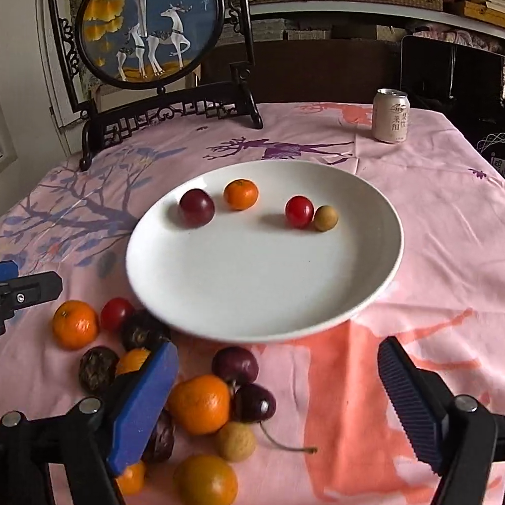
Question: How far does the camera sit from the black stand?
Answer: 44.9 cm

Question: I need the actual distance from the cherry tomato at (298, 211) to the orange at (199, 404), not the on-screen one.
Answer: 20.4 cm

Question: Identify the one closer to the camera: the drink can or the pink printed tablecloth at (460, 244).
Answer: The pink printed tablecloth

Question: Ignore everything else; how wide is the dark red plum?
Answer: 3.6 cm

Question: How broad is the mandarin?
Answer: 3.8 cm

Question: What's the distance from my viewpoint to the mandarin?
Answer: 33.0 cm

